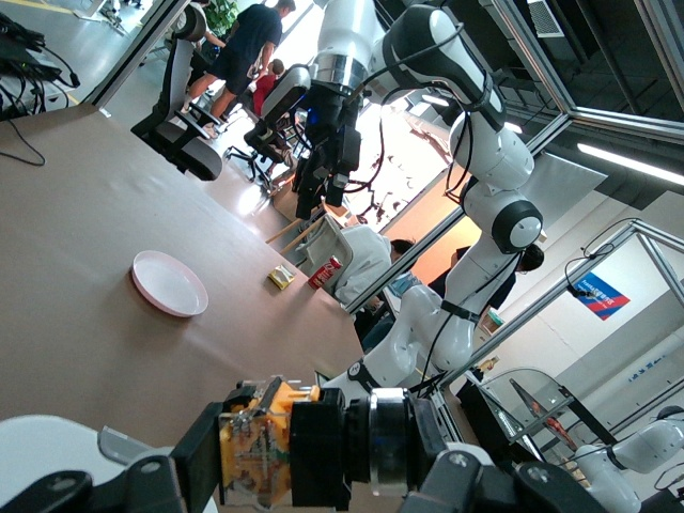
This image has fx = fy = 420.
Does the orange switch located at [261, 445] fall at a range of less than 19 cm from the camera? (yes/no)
Yes.
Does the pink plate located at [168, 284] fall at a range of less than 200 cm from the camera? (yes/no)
Yes.
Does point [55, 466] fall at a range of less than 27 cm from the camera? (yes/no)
No.
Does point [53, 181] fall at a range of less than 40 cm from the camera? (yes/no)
No.
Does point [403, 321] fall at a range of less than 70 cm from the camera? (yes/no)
No.
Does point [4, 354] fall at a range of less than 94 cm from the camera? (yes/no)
Yes.
